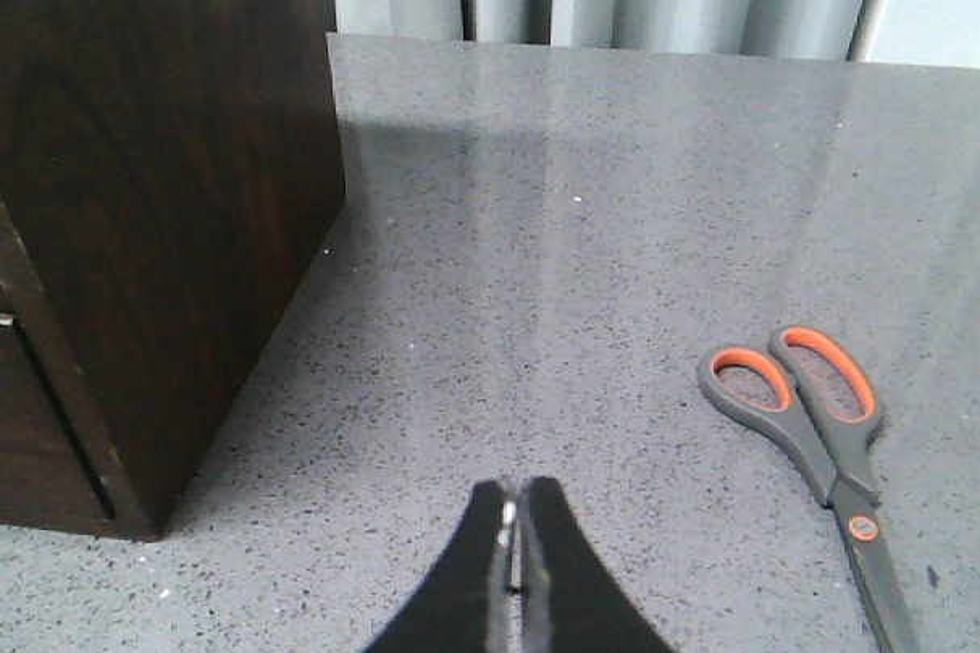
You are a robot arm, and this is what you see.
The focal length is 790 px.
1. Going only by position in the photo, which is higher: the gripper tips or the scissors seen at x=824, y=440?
the scissors seen at x=824, y=440
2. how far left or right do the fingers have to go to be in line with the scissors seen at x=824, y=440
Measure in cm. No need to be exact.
13 to the right
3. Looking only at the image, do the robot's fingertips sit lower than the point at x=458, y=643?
no
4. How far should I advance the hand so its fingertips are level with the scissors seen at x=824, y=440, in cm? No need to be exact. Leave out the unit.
20
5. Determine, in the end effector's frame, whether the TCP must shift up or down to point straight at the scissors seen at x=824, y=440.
down
